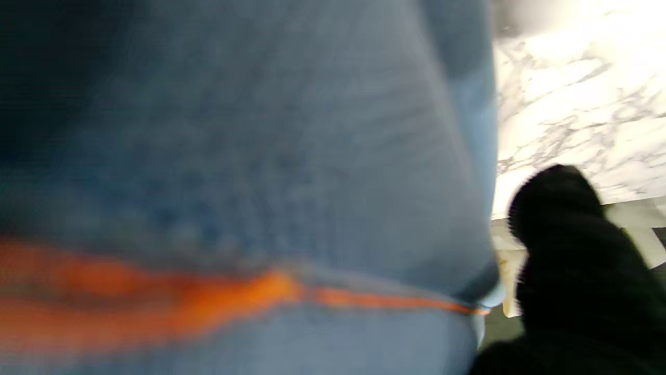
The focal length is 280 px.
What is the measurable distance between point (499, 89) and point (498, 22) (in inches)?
2.16

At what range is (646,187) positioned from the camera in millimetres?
407

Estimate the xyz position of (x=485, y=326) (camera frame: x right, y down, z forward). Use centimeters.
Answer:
(34.8, 29.9, 61.9)

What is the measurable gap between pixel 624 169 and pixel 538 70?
0.286 m

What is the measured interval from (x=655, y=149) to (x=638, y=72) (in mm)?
188

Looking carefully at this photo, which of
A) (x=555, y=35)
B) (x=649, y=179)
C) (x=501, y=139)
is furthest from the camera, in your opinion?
(x=649, y=179)

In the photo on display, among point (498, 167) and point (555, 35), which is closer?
point (555, 35)

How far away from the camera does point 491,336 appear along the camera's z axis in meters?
0.609

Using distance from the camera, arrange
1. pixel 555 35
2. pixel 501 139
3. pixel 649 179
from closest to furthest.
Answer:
pixel 555 35, pixel 501 139, pixel 649 179

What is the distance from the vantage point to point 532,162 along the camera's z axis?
26.4 centimetres

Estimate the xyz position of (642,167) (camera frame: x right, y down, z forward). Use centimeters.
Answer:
(36.7, -2.6, 32.4)

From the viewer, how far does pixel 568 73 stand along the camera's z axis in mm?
155

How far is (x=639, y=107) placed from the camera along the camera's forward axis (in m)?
0.195

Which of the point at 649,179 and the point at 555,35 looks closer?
the point at 555,35

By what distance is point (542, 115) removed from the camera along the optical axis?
191 millimetres

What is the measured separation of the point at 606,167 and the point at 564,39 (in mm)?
267

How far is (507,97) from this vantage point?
16.8 cm

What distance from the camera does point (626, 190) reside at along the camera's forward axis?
0.410 m

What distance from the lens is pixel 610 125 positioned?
8.50 inches

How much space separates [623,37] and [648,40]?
0.058 feet

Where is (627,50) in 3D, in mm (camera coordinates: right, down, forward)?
(155, -72, 143)

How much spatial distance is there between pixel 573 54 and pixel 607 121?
0.108 m
